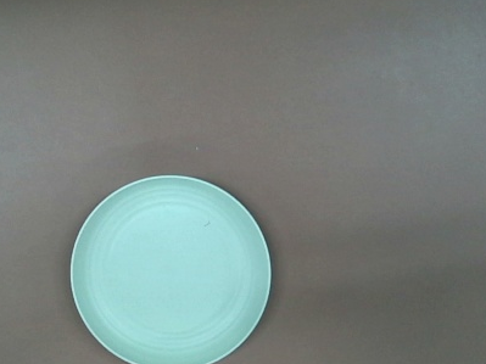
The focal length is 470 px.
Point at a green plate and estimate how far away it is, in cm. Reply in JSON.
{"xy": [173, 272], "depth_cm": 55.6}
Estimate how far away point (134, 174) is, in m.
0.553
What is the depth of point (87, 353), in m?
0.577
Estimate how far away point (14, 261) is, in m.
0.568
